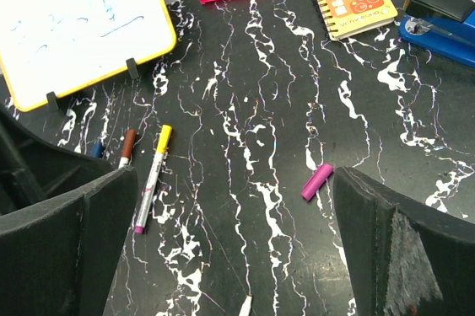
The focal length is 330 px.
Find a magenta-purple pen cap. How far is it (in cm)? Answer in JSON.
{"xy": [324, 170], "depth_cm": 33.4}
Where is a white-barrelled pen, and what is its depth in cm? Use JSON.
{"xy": [247, 305], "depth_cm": 30.7}
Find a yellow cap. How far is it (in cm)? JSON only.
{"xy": [166, 130], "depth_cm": 43.2}
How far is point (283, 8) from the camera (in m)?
0.477
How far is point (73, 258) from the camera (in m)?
0.093
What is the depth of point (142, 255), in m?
0.373
